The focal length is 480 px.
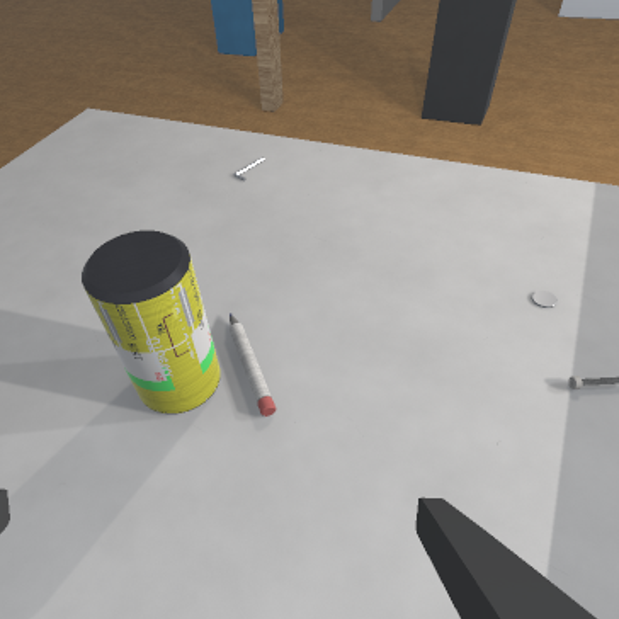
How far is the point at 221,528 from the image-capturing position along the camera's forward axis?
0.950 feet

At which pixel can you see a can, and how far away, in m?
(155, 318), 0.279 m

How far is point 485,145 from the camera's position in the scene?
195.3 centimetres

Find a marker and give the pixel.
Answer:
[252, 368]

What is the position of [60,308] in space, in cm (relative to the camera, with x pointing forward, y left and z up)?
(43.5, 23.2, 0.0)

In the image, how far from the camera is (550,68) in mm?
2409

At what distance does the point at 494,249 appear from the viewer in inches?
18.79

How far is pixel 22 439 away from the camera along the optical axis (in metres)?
0.336

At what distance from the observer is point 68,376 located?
0.378m

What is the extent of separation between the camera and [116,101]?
240.8 cm

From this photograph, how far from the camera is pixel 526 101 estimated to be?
2194mm

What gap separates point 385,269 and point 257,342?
14.3 centimetres

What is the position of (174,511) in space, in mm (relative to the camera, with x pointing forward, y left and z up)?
(297, 88, -132)

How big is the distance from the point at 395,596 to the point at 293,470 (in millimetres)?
97

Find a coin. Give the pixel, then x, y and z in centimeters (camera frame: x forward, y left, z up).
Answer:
[545,300], at (42.5, -19.4, 0.5)

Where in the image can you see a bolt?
(580,381)

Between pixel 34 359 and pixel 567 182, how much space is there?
0.554 m
